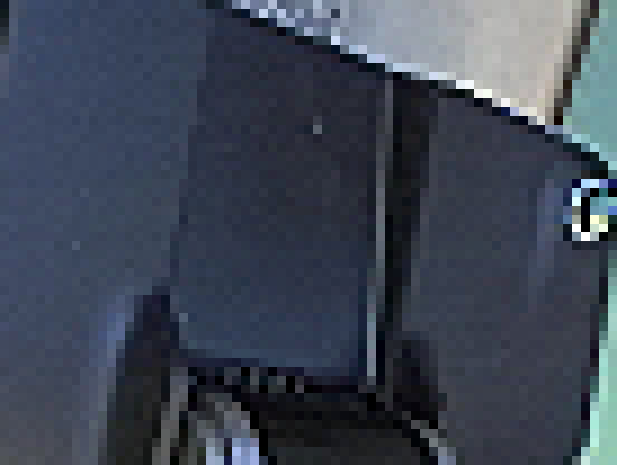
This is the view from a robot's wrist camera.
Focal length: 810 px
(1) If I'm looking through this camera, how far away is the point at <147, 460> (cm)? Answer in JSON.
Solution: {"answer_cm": 44.8}
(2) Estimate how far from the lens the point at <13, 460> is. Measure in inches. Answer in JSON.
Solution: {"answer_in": 16.7}
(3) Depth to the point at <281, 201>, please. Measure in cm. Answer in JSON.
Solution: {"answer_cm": 57.5}
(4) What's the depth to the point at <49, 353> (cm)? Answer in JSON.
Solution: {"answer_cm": 43.6}
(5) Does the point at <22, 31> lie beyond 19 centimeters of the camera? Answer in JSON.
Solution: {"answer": true}
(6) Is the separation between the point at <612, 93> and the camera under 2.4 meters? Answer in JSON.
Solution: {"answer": true}
